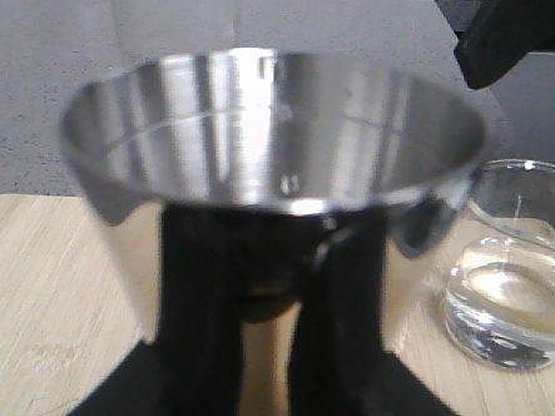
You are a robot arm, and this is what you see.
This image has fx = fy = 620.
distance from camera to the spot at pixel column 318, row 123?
Around 4.7 inches
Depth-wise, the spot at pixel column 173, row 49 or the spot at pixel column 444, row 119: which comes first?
The spot at pixel column 444, row 119
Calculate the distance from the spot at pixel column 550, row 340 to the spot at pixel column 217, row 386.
Around 7.5 inches
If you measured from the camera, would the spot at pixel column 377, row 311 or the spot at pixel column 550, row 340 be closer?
The spot at pixel column 377, row 311
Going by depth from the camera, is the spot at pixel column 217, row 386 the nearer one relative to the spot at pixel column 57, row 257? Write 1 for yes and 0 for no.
1
